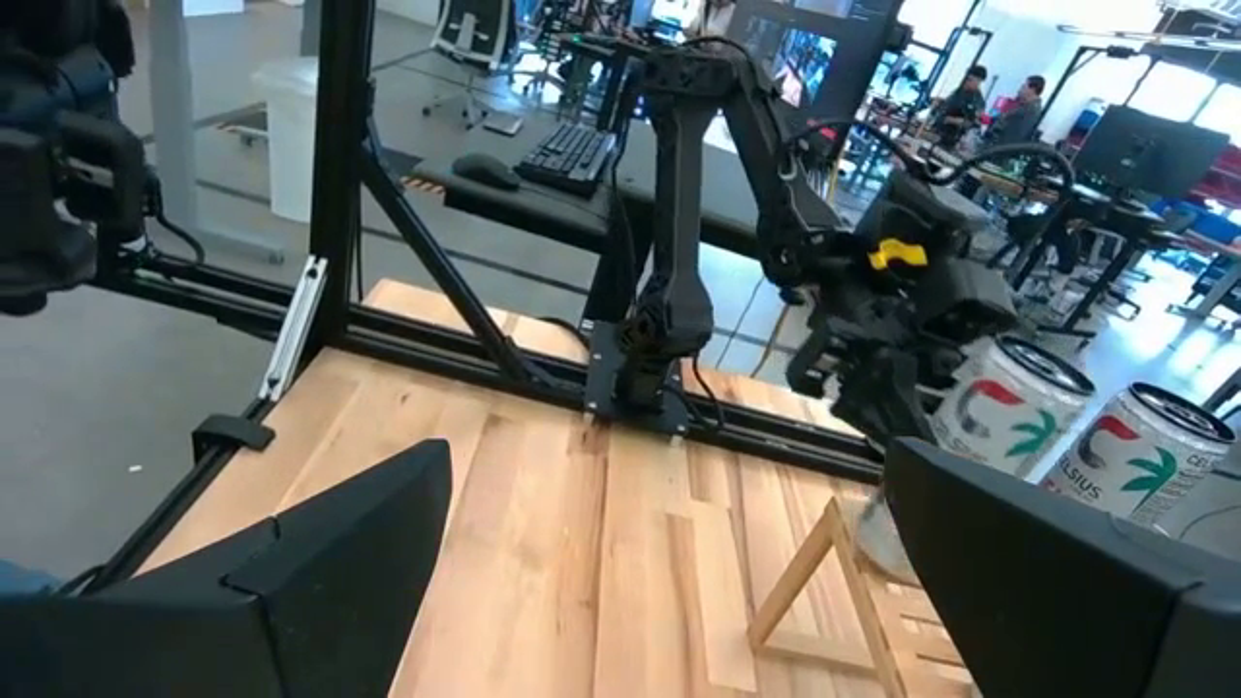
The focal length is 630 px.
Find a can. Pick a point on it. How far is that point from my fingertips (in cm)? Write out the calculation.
Where the fingertips would meet: pixel (676, 461), depth ~ 10.9 cm
Can: pixel (1018, 396), depth ~ 34.6 cm
Ahead = object depth - fingertip depth = 34.6 - 10.9 = 23.7 cm
Right of the fingertips ~ 21.3 cm
Down from the fingertips ~ 0.5 cm
Total distance = sqrt(ahead**2 + right**2 + down**2) = sqrt(23.7**2 + 21.3**2 + 0.5**2) = 31.9 cm
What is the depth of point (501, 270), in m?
2.873
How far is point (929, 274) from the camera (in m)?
0.418
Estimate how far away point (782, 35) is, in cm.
115.0
